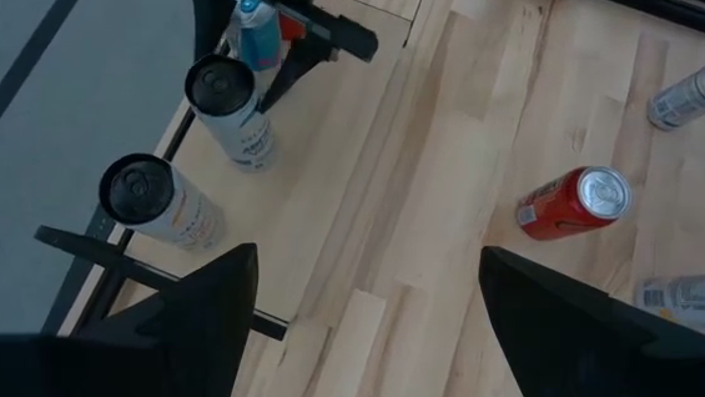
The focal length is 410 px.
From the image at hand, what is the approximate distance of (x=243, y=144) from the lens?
38.0cm

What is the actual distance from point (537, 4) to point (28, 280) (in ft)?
4.92

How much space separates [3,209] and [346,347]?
1.36 meters

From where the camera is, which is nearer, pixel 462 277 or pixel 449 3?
pixel 462 277

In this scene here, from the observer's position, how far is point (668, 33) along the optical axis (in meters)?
0.61

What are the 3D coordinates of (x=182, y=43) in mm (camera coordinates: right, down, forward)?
(-617, -564, 1444)

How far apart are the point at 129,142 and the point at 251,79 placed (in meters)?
1.22

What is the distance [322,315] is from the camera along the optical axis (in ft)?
1.54

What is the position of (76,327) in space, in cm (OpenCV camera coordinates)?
(-30.1, 14.1, 42.9)

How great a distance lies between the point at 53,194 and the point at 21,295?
32.0 cm

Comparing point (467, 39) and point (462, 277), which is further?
point (467, 39)

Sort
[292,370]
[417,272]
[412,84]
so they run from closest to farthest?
[292,370], [417,272], [412,84]

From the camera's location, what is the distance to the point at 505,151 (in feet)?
1.78

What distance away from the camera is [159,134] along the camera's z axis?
4.410 ft

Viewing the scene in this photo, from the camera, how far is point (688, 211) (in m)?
0.54

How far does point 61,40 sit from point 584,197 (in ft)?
5.66

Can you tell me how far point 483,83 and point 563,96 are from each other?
0.12 meters

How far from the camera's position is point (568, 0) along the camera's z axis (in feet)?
2.02

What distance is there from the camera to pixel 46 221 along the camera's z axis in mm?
1247

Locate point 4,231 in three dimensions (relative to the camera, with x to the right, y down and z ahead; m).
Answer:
(-1.095, 0.104, 1.230)

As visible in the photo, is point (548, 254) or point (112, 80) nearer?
point (548, 254)

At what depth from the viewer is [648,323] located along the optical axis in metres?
0.07

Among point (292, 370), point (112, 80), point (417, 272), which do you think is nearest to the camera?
point (292, 370)
